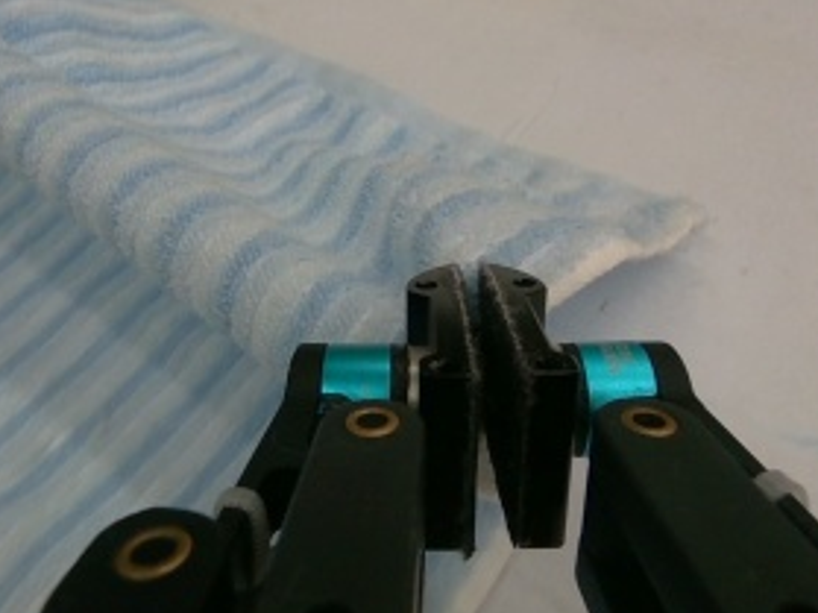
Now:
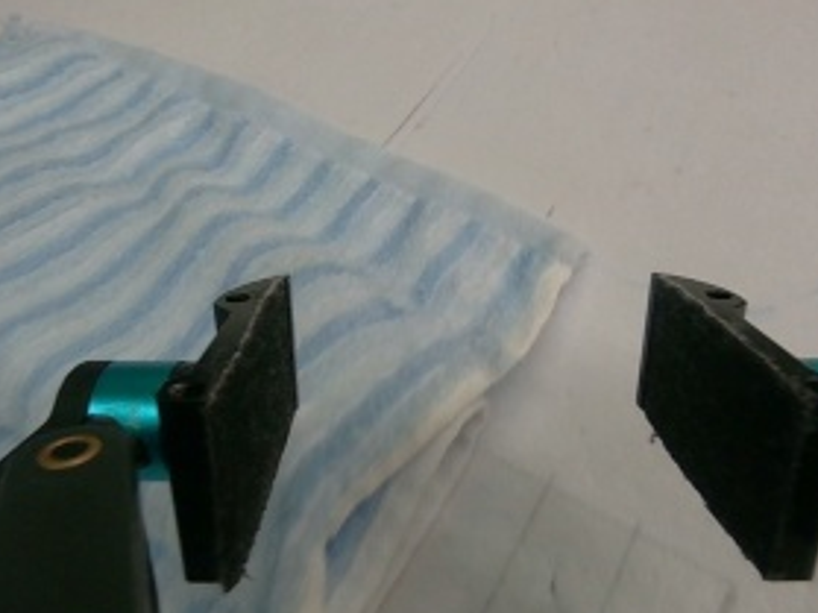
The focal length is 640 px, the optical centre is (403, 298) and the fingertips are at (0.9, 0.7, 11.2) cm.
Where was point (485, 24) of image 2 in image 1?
[549, 85]
